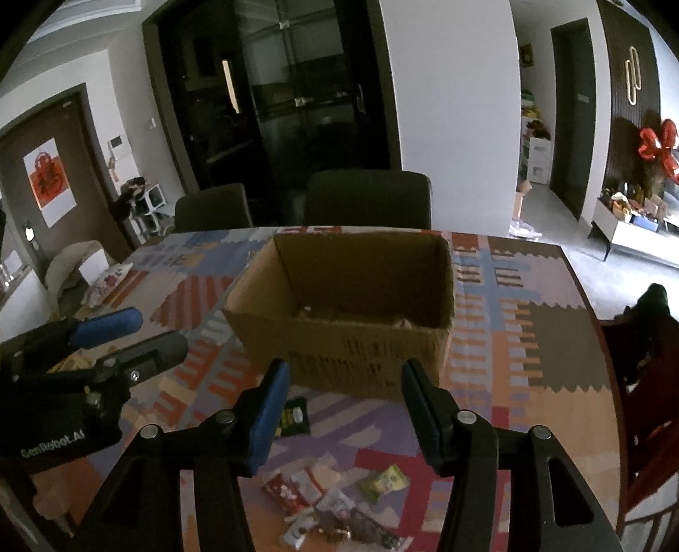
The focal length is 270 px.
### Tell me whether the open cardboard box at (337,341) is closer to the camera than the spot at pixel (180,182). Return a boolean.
true

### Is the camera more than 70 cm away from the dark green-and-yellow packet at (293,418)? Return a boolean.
false

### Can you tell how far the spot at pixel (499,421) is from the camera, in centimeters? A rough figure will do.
About 25 cm from the camera.

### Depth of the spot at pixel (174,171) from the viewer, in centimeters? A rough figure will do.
Approximately 165 cm.

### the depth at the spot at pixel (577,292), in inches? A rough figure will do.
It's roughly 15 in from the lens.

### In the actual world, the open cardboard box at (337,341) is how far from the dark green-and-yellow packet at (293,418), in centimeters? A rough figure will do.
About 14 cm.

